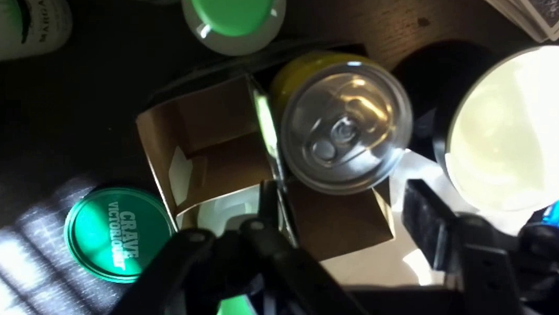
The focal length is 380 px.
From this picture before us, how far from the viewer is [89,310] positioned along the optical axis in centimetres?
33.1

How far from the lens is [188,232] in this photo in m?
0.116

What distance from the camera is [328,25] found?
27.4 cm

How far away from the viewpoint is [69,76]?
26.6cm

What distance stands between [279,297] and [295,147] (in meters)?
0.059

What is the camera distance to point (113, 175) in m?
0.293

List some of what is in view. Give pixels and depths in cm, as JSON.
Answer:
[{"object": "can", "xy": [345, 128], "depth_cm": 14.1}]

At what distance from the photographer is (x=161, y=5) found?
0.258 meters

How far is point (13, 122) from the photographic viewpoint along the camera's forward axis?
0.273 meters

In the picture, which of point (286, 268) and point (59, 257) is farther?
point (59, 257)

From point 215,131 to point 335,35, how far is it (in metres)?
0.112

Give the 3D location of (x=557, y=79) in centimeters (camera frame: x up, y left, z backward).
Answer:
(4.9, -17.4, -24.3)

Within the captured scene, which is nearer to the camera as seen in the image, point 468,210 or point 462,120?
point 462,120

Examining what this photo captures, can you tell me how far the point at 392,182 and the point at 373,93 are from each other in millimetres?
195

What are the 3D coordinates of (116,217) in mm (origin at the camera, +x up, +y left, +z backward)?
(-47, 128, -299)

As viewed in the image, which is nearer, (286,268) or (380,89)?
(286,268)

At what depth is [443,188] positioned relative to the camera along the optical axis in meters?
0.325

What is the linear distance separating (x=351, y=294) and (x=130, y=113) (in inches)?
9.17
